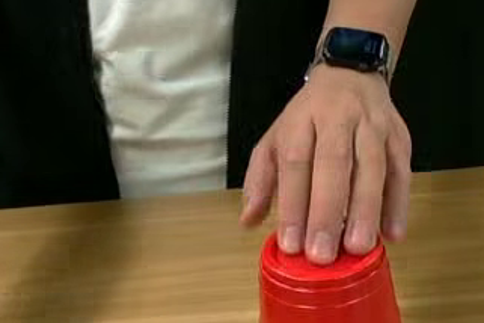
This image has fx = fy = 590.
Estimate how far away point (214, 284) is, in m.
0.479
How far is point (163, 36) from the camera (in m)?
0.628
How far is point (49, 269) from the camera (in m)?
0.533
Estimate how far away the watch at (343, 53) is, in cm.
38.5
